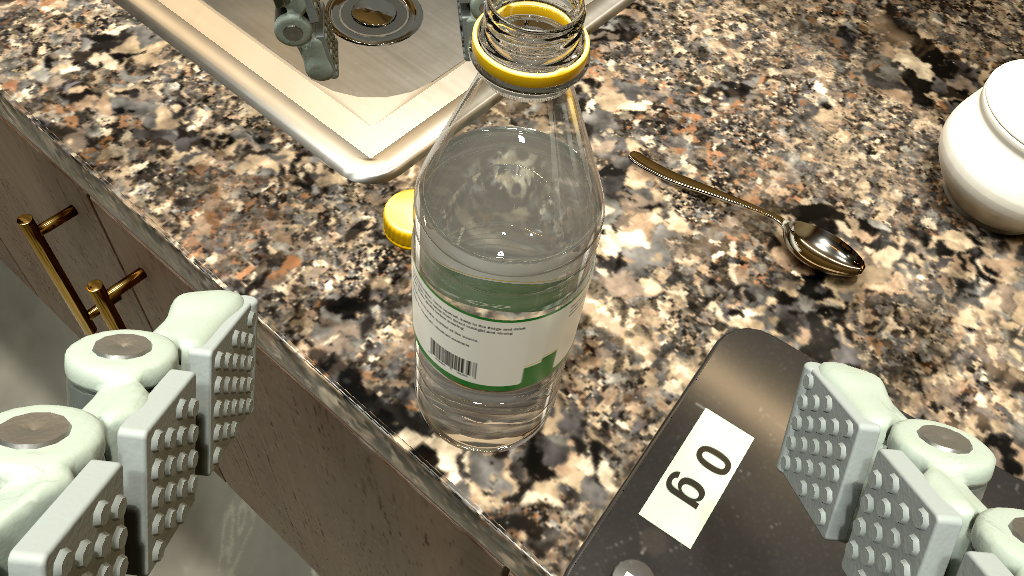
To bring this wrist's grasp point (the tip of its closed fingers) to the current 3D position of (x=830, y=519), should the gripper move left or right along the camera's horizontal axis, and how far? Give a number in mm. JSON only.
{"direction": "right", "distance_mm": 49}

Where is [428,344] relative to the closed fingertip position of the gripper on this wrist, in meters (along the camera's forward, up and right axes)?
(0.169, 0.000, -0.034)

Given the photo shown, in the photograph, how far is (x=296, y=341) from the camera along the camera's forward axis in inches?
15.70

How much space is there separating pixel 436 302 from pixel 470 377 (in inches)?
1.58

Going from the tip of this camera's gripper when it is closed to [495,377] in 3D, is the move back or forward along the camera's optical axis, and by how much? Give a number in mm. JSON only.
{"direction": "forward", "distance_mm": 165}

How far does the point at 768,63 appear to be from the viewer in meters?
0.543

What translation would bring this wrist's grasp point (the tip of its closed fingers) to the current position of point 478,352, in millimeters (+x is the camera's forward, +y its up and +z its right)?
(152, -2, -15)

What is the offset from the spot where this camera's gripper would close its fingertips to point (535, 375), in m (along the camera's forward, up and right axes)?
(0.172, -0.012, 0.006)

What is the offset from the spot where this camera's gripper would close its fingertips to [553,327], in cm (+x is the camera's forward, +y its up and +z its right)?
(14.7, 0.7, 1.1)

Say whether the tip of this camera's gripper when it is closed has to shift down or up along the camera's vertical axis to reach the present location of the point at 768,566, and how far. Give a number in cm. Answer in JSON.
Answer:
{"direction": "down", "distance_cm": 9.0}

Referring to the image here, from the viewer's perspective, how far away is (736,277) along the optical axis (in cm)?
44.3

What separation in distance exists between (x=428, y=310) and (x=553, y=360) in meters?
0.053

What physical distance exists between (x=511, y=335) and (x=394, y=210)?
0.164 metres

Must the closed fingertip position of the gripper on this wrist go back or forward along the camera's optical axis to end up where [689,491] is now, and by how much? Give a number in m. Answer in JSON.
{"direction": "forward", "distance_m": 0.205}

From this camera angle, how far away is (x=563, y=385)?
0.398 m

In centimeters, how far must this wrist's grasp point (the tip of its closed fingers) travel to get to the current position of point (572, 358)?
26.0

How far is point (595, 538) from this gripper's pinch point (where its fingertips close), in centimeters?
20.9

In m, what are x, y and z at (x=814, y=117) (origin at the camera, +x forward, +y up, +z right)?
(0.518, 0.103, 0.183)

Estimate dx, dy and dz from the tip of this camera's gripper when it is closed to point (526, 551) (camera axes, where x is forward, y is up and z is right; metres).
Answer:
(0.204, -0.088, 0.003)

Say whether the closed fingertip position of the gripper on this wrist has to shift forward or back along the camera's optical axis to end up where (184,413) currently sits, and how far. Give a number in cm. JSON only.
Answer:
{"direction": "back", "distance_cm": 3.2}
